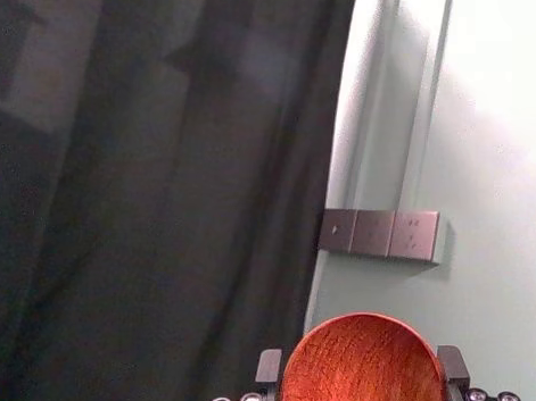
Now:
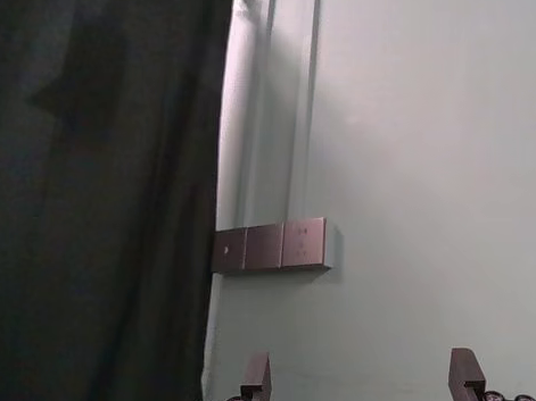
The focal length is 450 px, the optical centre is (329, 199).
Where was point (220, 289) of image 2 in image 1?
[324, 265]
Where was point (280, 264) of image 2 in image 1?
[387, 253]
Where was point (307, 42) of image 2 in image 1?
[438, 17]
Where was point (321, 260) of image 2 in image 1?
[430, 256]
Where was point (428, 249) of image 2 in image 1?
out of view
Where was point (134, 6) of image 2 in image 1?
out of view
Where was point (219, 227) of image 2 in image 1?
[328, 205]
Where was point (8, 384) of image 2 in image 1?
[138, 330]
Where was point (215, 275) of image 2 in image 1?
[321, 251]
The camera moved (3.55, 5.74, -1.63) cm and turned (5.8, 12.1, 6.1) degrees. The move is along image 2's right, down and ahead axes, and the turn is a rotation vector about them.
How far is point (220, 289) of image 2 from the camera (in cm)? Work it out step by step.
Same point in image 1: (324, 265)
Lens distortion: small
Corrected for the turn = (324, 265) rotated by (-5.8, -12.1, -6.1) degrees = (236, 320)
Disparity in y = 320 - 289 = 31 px
Pixels from centre = 320 - 199 = 121 px
Depth = (focal length · move down - pixels from centre · move ahead) / disparity = (450 · 5.74 - 121 · (-1.63)) / 31 = (2583 - (-197.23)) / 31 = 2780.23 / 31 = 89.7 cm
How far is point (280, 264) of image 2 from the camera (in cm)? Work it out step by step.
Same point in image 1: (387, 253)
Lens distortion: small
Corrected for the turn = (387, 253) rotated by (-5.8, -12.1, -6.1) degrees = (300, 298)
Disparity in y = 298 - 264 = 34 px
Pixels from centre = 298 - 199 = 99 px
Depth = (focal length · move down - pixels from centre · move ahead) / disparity = (450 · 5.74 - 99 · (-1.63)) / 34 = (2583 - (-161.37)) / 34 = 2744.37 / 34 = 80.7 cm
